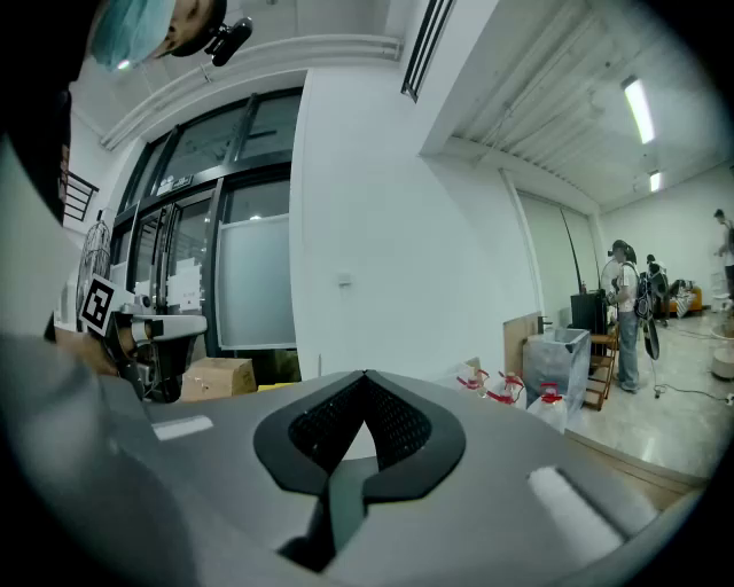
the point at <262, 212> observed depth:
1.56 m
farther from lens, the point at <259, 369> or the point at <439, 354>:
The point at <259, 369>
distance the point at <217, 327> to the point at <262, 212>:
1.23 m
